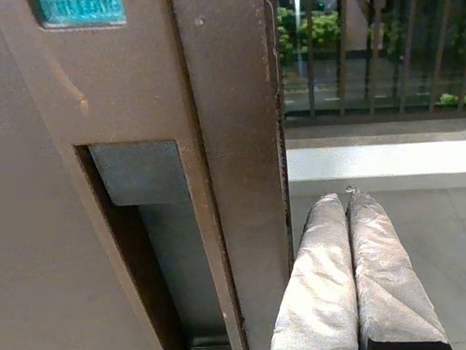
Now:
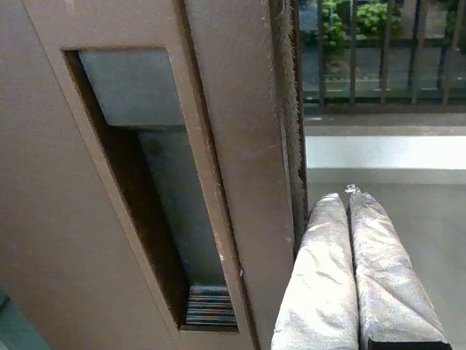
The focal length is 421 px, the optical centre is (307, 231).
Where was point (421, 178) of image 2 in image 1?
[357, 187]
